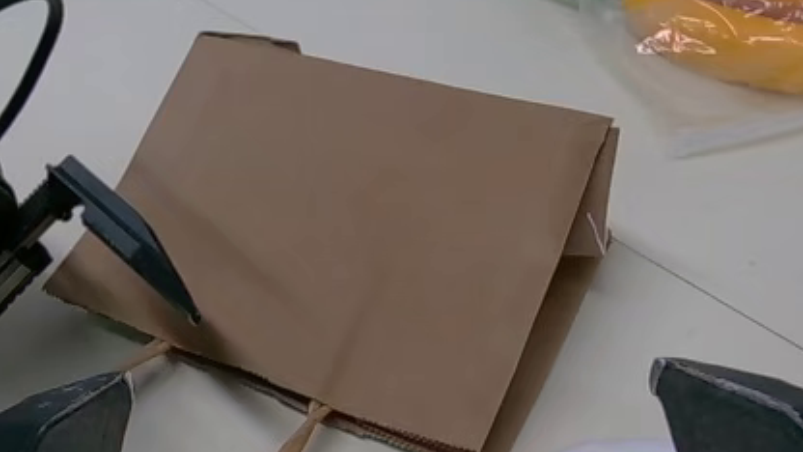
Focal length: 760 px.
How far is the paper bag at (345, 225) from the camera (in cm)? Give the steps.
Physical size ≈ 14.2 cm
Endpoints: (269, 390), (413, 80)
Size in pixels = sqrt((413 - 269)^2 + (390 - 80)^2) = 342 px
Distance = focal length * physical size / size in pixels = 760 * 14.2 / 342 = 31.6 cm
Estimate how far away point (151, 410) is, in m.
0.313
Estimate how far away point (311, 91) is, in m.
0.330
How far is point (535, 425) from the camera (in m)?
0.291
